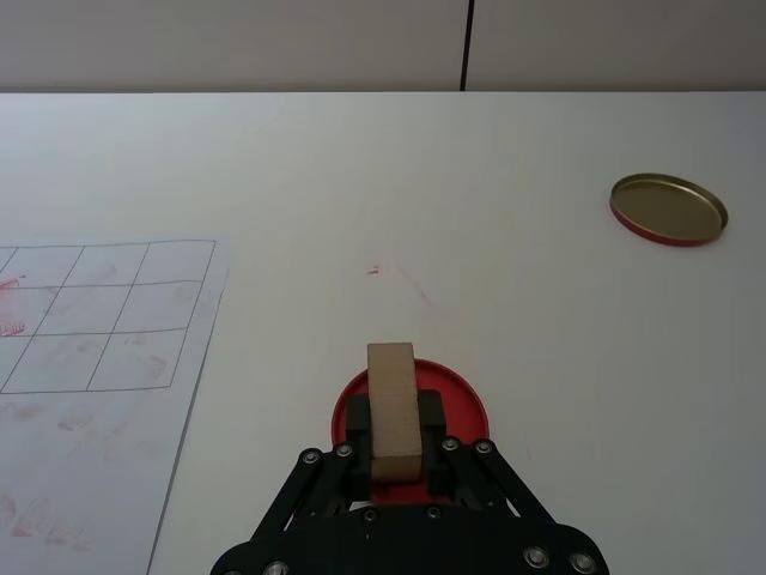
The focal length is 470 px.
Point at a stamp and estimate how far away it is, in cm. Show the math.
Pixel: (393, 381)
Edges: (391, 343), (397, 482)
Apparent span = sqrt((397 - 391)^2 + (482 - 343)^2) = 139 px
Actual span ≈ 4.9 cm
Depth = focal length * actual span / apparent span = 470 * 4.9 / 139 = 16.6 cm
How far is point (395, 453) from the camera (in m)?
0.158
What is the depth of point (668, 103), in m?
0.357
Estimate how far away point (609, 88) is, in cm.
40.8
